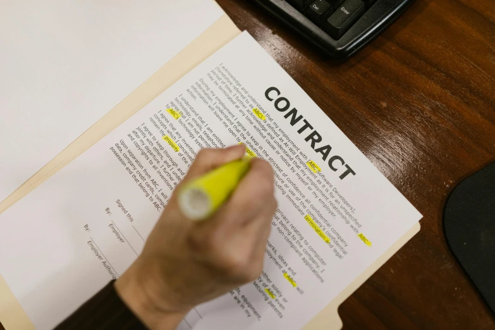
the yellow highlighter seen at <212, 189> breadth (centimeters):
2.3
depth reading for the yellow highlighter seen at <212, 189> (centimeters):
28.4
